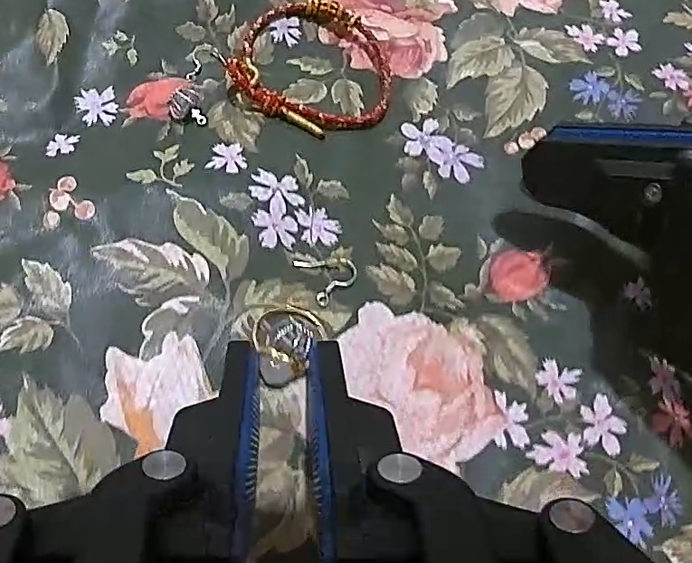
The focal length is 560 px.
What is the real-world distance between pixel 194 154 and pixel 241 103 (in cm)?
2.9

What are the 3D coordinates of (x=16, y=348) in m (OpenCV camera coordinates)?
(-0.078, 0.018, 0.117)

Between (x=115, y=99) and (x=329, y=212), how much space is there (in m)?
0.078

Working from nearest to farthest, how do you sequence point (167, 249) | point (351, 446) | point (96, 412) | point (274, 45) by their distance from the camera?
point (351, 446) → point (96, 412) → point (167, 249) → point (274, 45)

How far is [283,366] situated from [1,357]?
0.069m

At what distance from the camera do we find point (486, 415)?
0.458 feet

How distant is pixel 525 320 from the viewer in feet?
0.512

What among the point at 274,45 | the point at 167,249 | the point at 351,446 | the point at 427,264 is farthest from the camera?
the point at 274,45

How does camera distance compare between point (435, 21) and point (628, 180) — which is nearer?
point (628, 180)

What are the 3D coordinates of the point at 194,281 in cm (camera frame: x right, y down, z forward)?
(-3.8, 0.0, 13.7)

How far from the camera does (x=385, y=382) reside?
0.138 m

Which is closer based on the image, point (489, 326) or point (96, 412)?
point (96, 412)

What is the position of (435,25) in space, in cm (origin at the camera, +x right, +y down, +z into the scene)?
(3.7, -9.9, 20.1)

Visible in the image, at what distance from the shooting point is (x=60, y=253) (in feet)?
0.427

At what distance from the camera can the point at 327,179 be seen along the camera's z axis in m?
0.165

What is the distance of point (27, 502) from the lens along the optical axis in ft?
0.326

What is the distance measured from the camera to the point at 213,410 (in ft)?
0.320

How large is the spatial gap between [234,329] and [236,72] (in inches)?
3.21

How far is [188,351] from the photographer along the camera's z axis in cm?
12.8

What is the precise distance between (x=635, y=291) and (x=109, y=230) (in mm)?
154

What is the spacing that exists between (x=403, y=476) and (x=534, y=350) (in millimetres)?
84

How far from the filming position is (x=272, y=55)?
0.607 feet

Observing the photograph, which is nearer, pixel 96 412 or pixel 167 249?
pixel 96 412
